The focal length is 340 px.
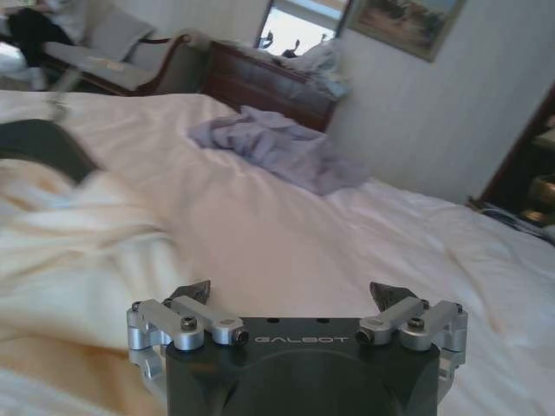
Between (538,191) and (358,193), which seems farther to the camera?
(538,191)

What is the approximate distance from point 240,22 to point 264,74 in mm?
756

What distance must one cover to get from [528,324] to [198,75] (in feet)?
10.577

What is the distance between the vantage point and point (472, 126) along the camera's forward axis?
2.996 metres

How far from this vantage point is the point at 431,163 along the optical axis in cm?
316.2

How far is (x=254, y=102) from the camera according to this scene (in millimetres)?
2854

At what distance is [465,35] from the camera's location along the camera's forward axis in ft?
9.208

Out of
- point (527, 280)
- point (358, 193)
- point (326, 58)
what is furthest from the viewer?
point (326, 58)

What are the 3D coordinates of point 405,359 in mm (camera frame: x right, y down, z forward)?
(43, 49, 110)

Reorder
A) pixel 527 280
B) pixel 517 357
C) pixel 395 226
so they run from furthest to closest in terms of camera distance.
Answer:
pixel 395 226 → pixel 527 280 → pixel 517 357

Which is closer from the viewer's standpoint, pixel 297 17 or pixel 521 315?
pixel 521 315

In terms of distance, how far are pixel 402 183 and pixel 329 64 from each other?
1.329 metres

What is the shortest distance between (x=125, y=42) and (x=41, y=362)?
3610 millimetres

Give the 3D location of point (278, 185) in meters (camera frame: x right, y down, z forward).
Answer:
(0.011, -0.058, 0.807)

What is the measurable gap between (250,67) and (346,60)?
907mm

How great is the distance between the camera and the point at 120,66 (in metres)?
2.964

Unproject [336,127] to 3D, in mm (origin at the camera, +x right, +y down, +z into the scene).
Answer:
(599, -788, 3243)

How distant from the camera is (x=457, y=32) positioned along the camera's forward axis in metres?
2.812

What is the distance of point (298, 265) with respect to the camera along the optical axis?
50.6 cm

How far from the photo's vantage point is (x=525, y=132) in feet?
9.368

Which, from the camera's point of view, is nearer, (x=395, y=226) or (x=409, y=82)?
(x=395, y=226)

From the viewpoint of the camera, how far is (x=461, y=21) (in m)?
2.781

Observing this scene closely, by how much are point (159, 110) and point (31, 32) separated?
260.0 cm
